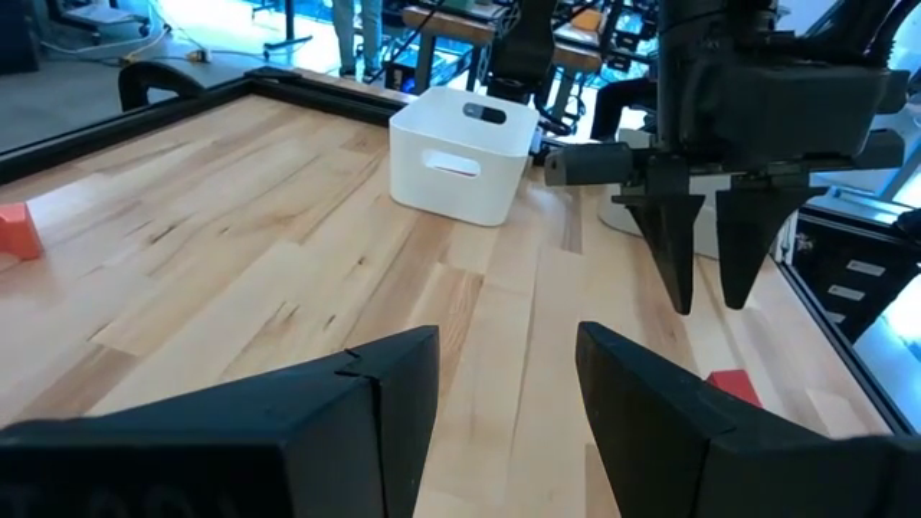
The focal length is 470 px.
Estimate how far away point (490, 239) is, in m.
0.47
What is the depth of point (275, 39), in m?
3.86
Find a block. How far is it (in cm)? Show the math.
Location: (20, 243)
Opposite edges: (20, 203), (20, 259)
Span in the image = 259 − 203 = 56 px
Physical span ≈ 3.9 cm
Distance = focal length × physical span ÷ span in the image = 470 × 3.9 ÷ 56 = 32.7 cm
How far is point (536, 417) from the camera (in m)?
0.30
